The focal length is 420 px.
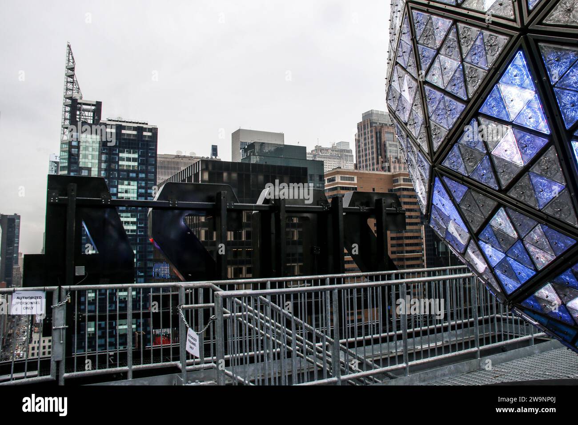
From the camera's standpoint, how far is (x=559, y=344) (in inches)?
246

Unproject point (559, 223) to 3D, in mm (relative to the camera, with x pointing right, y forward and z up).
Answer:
(2019, 3119, -84)

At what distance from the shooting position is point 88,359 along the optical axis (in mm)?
5656

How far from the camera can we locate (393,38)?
193 inches

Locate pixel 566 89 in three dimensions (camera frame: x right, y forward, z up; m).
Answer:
(1.83, 2.77, 0.81)

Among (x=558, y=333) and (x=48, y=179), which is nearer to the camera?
(x=558, y=333)

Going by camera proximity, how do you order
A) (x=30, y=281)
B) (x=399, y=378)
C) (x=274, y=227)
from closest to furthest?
(x=399, y=378) → (x=30, y=281) → (x=274, y=227)

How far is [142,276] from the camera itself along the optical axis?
3061 inches

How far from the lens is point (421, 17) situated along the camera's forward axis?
12.8 ft

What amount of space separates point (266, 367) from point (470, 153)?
9.04 feet

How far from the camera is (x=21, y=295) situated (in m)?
4.87

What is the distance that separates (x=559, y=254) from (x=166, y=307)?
1026cm

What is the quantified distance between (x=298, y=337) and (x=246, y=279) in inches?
42.3

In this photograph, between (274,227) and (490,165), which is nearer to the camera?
(490,165)

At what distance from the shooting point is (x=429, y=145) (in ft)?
13.8

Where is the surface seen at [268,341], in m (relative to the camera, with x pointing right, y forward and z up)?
(-0.33, 6.61, -2.03)

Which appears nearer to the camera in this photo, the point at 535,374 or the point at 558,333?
the point at 558,333

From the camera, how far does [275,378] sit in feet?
14.8

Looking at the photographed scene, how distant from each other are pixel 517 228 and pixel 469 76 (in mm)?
1316

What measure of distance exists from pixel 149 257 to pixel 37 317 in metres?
77.7

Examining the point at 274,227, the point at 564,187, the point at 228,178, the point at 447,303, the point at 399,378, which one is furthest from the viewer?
the point at 228,178

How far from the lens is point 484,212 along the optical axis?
3.76m

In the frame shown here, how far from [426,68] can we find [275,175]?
59914mm
